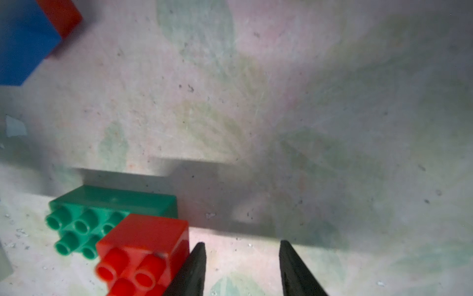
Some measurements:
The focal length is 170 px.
Operator: The gripper tips — how far from the green brick?
a. 22 millimeters
b. 159 millimeters
c. 43 millimeters
d. 82 millimeters
Robot: d.
